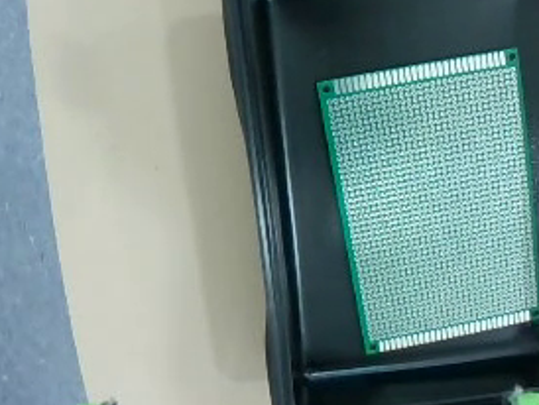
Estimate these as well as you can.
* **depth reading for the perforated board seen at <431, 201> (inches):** 11
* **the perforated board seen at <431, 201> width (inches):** 3
